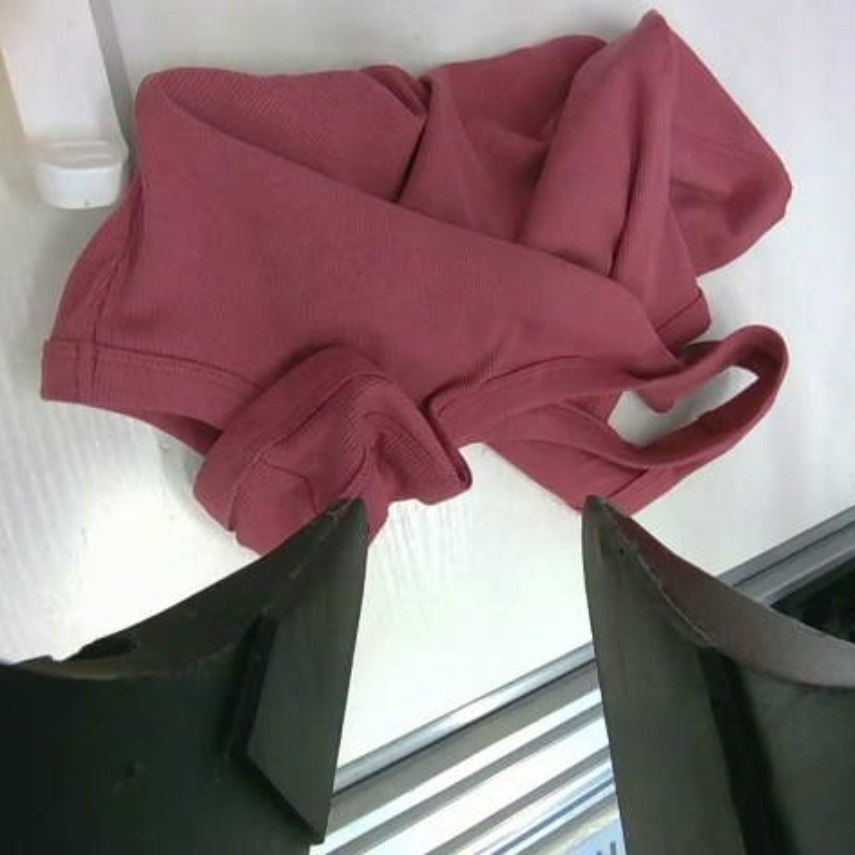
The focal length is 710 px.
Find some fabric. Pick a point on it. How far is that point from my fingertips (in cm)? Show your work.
Where the fingertips would meet: pixel (472, 512), depth ≈ 14.9 cm
Fabric: pixel (355, 274), depth ≈ 25.3 cm
Forward = object depth - fingertip depth = 25.3 - 14.9 = 10.4 cm
Right of the fingertips ≈ -4.1 cm
Down from the fingertips ≈ -7.2 cm
Distance = √(forward² + right² + down²) = √(10.4² + (-4.1)² + (-7.2)²) = 13.3 cm
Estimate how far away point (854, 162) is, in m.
0.459
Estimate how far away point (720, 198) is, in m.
0.388
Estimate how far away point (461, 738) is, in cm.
36.6
